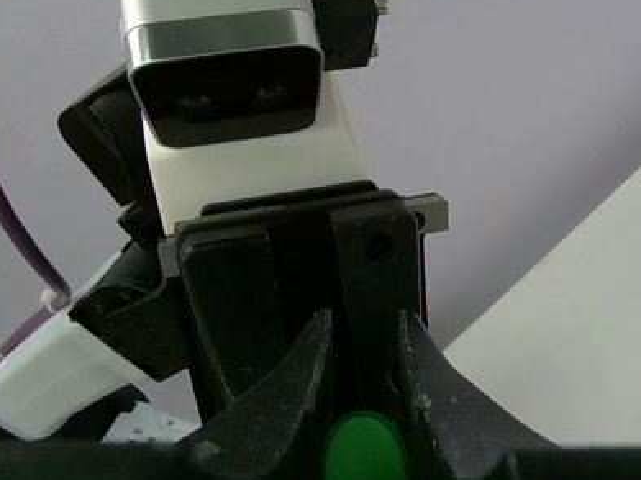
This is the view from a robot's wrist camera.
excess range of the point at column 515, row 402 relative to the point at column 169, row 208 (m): 0.40
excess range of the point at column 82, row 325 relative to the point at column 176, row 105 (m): 0.16
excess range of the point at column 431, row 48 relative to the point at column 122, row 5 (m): 0.53
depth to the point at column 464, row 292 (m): 0.76
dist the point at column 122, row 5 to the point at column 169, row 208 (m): 0.05
